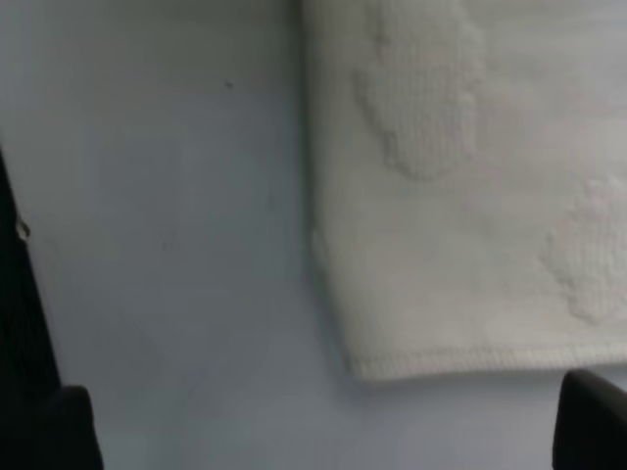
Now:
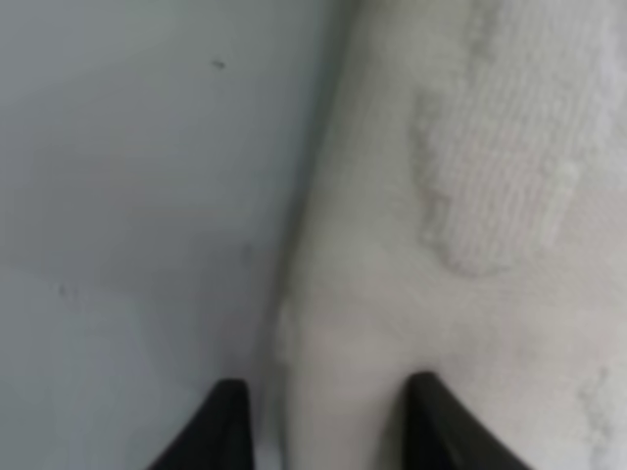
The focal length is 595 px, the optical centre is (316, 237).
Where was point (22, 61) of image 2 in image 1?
[124, 97]
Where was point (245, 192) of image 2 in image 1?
[267, 152]
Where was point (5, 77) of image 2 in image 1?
[116, 109]
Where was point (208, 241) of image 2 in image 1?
[250, 190]
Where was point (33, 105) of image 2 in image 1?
[134, 122]
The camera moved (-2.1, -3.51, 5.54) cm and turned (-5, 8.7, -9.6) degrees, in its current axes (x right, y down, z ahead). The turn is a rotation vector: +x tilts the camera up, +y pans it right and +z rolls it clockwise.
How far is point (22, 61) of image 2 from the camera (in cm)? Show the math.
Same point in image 1: (124, 97)
Lens distortion: small
Corrected for the turn = (124, 97) rotated by (5, -8.7, 9.6) degrees = (45, -11)
Parallax in y = -11 - 61 = -72 px
Pixels from centre = -11 - 237 = -248 px
Depth = (focal length * move down - pixels from centre * move ahead) / parallax = (595 * (-3.51) - (-248) * 5.54) / (-72) = (-2088.45 - (-1373.92)) / (-72) = -714.53 / (-72) = 9.9 cm
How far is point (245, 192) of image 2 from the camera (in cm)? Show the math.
Same point in image 1: (267, 152)
Lens distortion: small
Corrected for the turn = (267, 152) rotated by (5, -8.7, 9.6) degrees = (193, 81)
Parallax in y = 81 - 192 = -111 px
Pixels from centre = 81 - 237 = -156 px
Depth = (focal length * move down - pixels from centre * move ahead) / parallax = (595 * (-3.51) - (-156) * 5.54) / (-111) = (-2088.45 - (-864.24)) / (-111) = -1224.21 / (-111) = 11.0 cm
